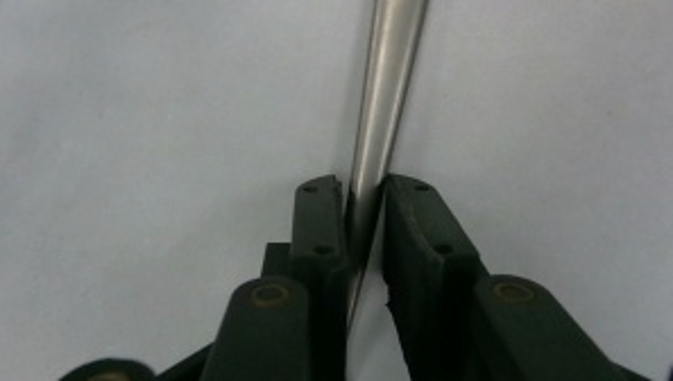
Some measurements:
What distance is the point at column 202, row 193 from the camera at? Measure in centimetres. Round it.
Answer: 11 cm
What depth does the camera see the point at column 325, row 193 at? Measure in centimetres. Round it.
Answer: 9 cm
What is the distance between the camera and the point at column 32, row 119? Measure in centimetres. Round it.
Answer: 11 cm
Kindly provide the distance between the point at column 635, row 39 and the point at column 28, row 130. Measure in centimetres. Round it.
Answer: 13 cm
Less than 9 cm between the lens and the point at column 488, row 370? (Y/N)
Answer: Y
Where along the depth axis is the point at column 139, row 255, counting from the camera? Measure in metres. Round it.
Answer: 0.11 m
